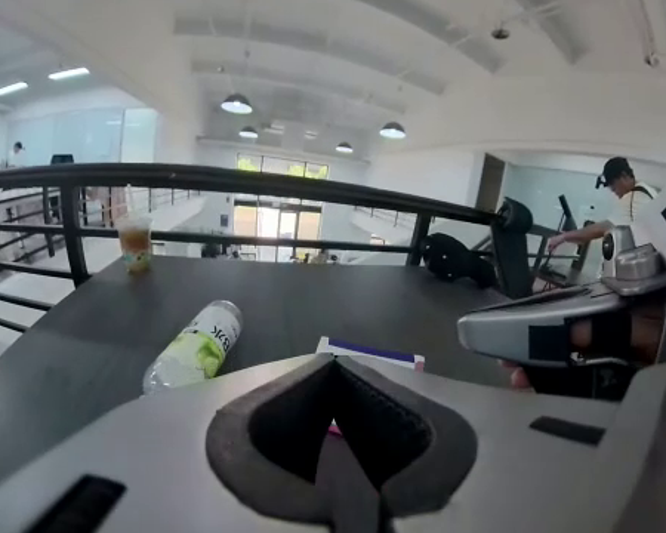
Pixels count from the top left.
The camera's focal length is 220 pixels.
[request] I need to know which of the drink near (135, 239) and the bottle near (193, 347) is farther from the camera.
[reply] The drink
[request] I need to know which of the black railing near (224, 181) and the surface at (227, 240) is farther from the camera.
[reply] The surface at (227, 240)
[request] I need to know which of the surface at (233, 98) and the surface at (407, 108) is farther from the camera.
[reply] The surface at (407, 108)
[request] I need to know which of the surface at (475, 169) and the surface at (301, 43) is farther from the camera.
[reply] The surface at (475, 169)
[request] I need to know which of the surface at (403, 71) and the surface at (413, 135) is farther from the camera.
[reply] The surface at (413, 135)
